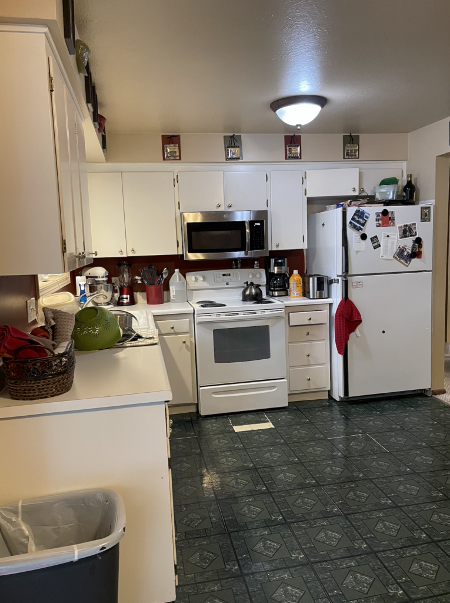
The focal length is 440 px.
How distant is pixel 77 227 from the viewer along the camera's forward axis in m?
1.87

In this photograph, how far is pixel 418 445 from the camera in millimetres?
3018

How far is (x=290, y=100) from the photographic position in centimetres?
296

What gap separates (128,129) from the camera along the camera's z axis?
11.8ft

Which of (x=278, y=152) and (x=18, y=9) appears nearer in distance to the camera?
(x=18, y=9)

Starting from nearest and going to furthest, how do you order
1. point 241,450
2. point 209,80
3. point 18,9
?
point 18,9
point 209,80
point 241,450

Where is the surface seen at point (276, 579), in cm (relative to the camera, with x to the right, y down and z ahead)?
(21, 117, 186)

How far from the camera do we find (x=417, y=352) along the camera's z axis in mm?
3855

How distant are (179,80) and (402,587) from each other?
8.95 feet

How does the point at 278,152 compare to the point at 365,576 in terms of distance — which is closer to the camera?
the point at 365,576

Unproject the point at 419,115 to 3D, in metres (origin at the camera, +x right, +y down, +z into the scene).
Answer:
(1.54, -1.48, 3.51)

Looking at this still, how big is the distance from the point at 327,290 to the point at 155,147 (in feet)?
6.32

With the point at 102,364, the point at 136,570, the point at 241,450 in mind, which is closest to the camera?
the point at 136,570

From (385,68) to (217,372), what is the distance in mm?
2420

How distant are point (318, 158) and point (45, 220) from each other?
10.3ft

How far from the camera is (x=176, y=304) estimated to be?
3.92m

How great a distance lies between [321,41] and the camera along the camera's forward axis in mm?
2133

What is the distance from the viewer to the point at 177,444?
3.17 m

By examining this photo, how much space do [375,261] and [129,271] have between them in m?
2.13

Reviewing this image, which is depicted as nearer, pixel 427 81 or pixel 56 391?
pixel 56 391

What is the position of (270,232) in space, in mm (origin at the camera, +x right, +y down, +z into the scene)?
(410, -626, 4012)

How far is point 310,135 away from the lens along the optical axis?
13.1 feet

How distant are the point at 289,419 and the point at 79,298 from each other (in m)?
1.94
